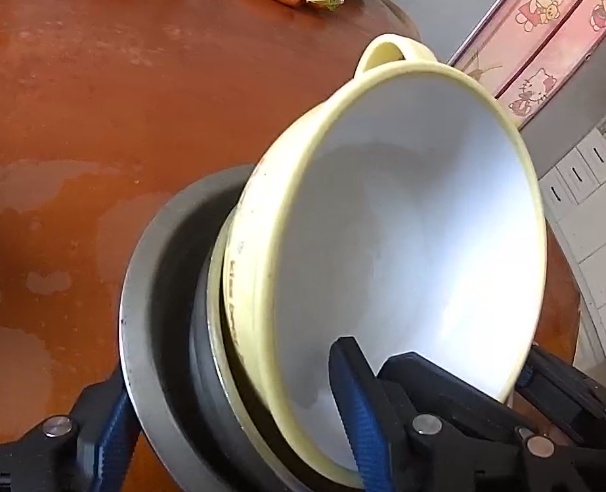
Q1. Report the depth value at the steel bowl @ <211, 374>.
A1. 88 millimeters

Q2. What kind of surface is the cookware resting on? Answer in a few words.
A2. A shiny reddish-brown tabletop

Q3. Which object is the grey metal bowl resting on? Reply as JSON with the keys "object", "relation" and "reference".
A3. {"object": "grey metal bowl", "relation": "on", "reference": "brown table"}

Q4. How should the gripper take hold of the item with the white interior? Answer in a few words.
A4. Grip its rim or handle firmly

